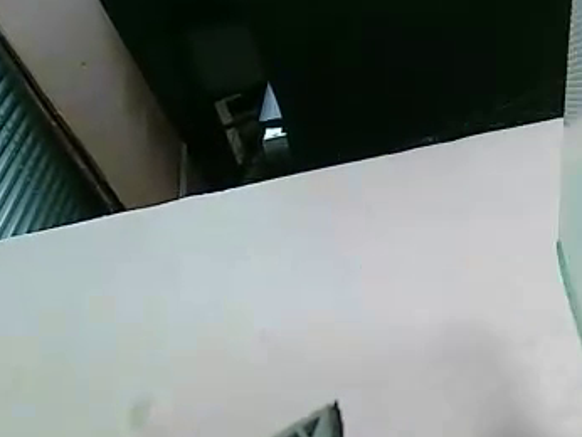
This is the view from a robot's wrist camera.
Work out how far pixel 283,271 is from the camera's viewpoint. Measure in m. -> About 0.472m
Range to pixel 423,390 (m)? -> About 0.364m
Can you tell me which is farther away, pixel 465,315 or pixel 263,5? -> Pixel 263,5
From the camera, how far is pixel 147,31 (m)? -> About 1.535m
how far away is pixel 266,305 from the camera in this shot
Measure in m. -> About 0.450m
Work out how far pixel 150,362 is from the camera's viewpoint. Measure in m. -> About 0.435m
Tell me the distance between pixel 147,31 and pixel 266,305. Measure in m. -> About 1.185m
